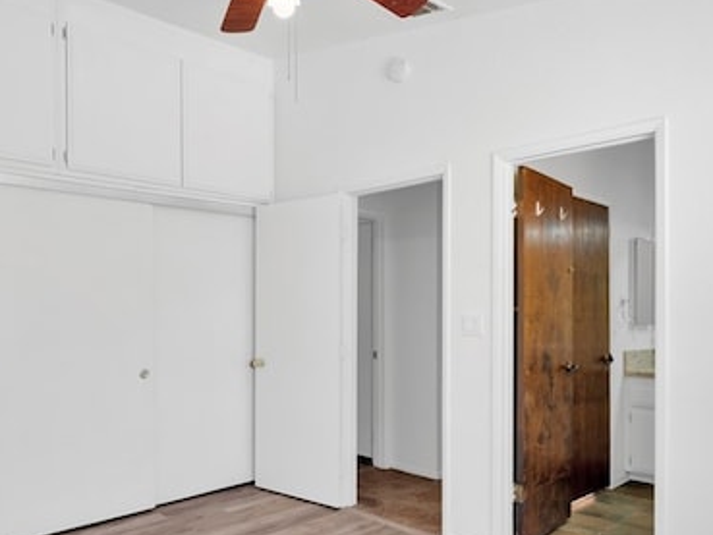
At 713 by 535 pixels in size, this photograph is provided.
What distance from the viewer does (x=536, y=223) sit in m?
3.45

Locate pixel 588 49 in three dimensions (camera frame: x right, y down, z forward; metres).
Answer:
(1.05, -1.00, 3.06)

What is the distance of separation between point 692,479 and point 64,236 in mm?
3253

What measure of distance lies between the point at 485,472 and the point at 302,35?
2757 millimetres

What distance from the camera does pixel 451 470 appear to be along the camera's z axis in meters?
3.36

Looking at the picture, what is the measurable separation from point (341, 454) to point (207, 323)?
4.05 feet

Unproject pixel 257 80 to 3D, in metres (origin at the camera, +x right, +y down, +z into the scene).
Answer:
(-0.69, -1.28, 4.30)

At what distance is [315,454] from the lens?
3868 millimetres

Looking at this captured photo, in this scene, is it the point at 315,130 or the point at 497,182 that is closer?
the point at 497,182

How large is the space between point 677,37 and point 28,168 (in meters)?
3.10

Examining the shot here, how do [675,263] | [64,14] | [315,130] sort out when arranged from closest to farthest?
[675,263], [64,14], [315,130]

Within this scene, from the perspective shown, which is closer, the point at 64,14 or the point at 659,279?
the point at 659,279

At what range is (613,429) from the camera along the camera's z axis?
4641 millimetres

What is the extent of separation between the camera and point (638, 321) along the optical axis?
4929 mm

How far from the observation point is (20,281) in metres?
3.11

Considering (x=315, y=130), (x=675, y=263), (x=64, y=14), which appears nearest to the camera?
(x=675, y=263)

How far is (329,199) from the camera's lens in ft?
12.8

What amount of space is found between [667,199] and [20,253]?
3.10 m

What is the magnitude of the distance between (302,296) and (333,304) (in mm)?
253

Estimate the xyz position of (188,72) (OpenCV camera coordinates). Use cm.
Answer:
(-107, -122, 387)

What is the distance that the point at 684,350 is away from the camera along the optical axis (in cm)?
271

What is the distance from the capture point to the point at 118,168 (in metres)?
3.49
